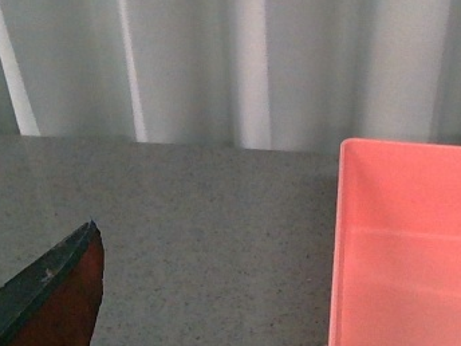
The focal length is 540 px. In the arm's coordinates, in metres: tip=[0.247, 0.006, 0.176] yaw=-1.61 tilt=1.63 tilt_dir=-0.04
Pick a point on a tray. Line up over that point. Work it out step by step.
Tray: pixel (449, 343)
Spot straight below the gripper: below the image
Offset right in the image ~ 0.124 m
Offset up in the image ~ 0.216 m
Image right, in the arm's axes = (cos(yaw), sin(yaw)) = (cos(-1.61), sin(-1.61)) = (-0.039, -0.999)
Image up, in the arm's axes = (-sin(yaw), cos(yaw)) = (0.999, -0.039)
Move = offset right * image right + offset up * image up = 0.124 * (-0.039, -0.999) + 0.216 * (0.999, -0.039) = (0.211, -0.132) m
Goal = tip + move = (0.247, 0.006) + (0.211, -0.132) = (0.458, -0.126) m
Distance to move = sqrt(0.211**2 + (-0.132)**2) = 0.249 m
Lined up before moving (within 0.02 m)? 0.249 >= 0.02, so no
